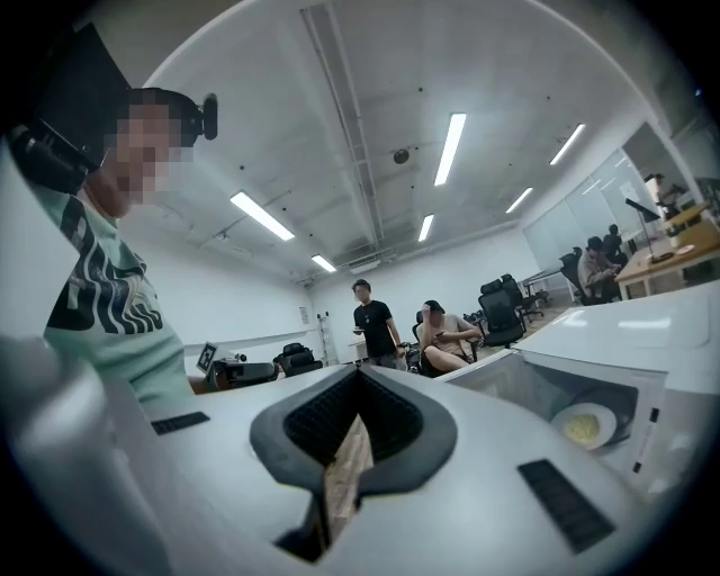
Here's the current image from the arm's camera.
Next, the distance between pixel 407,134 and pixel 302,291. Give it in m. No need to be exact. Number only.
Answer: 5.1
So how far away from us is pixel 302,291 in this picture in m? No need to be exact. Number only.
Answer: 5.5
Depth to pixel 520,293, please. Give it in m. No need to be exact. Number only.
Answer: 2.9
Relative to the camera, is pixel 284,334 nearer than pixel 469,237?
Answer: yes
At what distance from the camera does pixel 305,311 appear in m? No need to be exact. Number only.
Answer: 5.3
